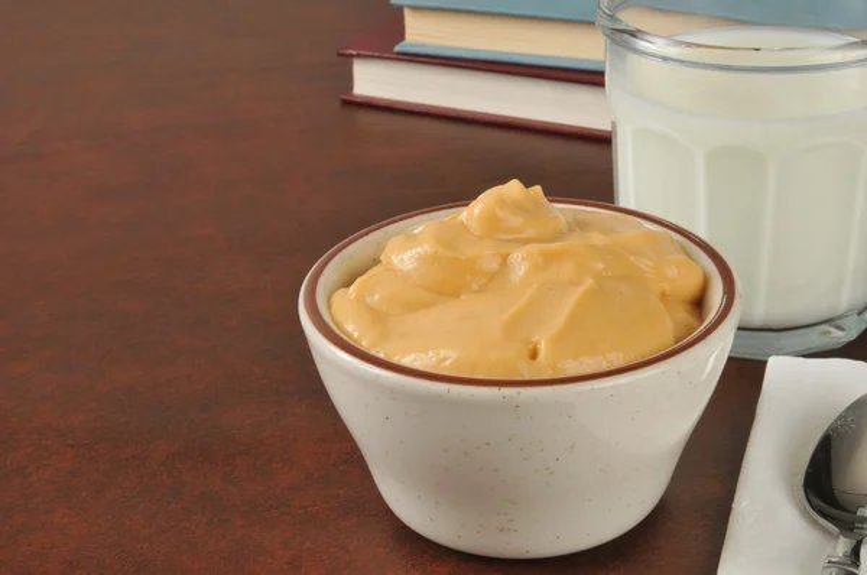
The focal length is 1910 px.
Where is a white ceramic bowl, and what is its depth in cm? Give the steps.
Position in the image: (520, 425)
Edges: (334, 403), (689, 429)
Apparent span = √((689 − 334)² + (429 − 403)²) = 356 px
Actual span ≈ 8.1 cm
Depth = focal length × actual span / apparent span = 1910 × 8.1 / 356 = 43.5 cm
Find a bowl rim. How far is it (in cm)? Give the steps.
Position in the image: (544, 380)
Edges: (305, 311), (734, 298)
Apparent span = √((734 − 305)² + (311 − 298)²) = 429 px
Actual span ≈ 10.0 cm
Depth = focal length × actual span / apparent span = 1910 × 10.0 / 429 = 44.5 cm
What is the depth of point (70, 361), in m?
0.554
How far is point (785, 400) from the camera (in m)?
0.498
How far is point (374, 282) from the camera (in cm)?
45.6
